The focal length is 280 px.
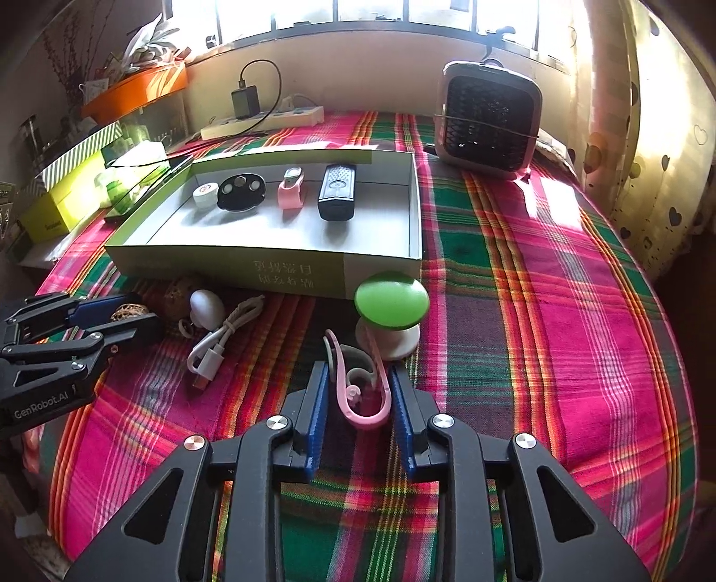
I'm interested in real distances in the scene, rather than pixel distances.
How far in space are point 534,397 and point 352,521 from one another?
0.107m

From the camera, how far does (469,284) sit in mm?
166

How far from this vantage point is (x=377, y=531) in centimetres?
8.2

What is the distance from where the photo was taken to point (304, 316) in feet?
0.504

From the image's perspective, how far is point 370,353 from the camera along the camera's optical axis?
0.131 meters

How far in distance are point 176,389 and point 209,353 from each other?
0.106 feet

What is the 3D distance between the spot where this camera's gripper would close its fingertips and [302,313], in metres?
0.050

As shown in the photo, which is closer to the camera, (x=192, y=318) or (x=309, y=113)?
(x=192, y=318)

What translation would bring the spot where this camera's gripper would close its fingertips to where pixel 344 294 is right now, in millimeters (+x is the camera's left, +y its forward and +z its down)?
(8, 25, -40)

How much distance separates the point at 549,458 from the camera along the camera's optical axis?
2.13 inches

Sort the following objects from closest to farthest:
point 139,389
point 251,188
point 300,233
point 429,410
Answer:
point 429,410
point 139,389
point 300,233
point 251,188

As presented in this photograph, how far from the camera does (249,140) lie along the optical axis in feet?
1.270

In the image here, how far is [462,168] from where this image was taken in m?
0.280

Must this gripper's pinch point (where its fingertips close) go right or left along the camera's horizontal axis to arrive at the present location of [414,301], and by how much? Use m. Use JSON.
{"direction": "right", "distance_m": 0.025}

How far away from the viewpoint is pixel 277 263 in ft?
0.461

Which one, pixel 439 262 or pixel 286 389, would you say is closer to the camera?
pixel 286 389

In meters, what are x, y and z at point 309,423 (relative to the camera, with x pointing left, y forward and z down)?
(0.014, 0.079, 0.038)

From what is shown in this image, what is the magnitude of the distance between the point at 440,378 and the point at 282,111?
20.77 inches

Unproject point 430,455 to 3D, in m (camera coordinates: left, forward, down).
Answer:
(-0.021, 0.068, 0.044)

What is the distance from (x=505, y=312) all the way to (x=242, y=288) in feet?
0.537

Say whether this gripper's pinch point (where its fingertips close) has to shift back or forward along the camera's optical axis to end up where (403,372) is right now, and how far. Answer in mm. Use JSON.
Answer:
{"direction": "back", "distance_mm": 20}

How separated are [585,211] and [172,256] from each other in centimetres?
42.7

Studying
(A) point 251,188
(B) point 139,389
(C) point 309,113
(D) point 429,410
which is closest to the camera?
(D) point 429,410

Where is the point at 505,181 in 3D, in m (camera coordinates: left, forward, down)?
(-0.176, 0.270, -0.141)

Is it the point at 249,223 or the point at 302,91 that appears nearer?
the point at 249,223

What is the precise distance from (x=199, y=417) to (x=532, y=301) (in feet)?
0.684

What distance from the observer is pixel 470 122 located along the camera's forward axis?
23.0cm
